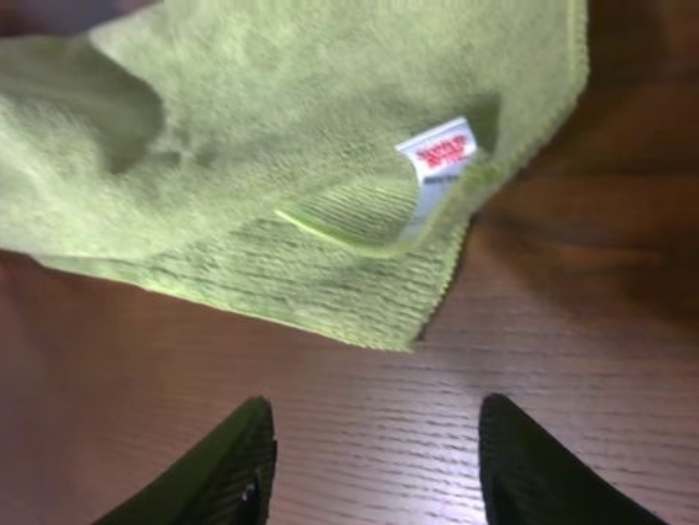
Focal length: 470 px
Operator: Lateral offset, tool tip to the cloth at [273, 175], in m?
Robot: Should be 0.034 m to the left.
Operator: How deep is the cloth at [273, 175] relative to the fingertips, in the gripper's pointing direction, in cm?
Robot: 8.9 cm forward.
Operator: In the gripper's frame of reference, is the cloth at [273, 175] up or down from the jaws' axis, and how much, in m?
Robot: Shift 0.030 m up.
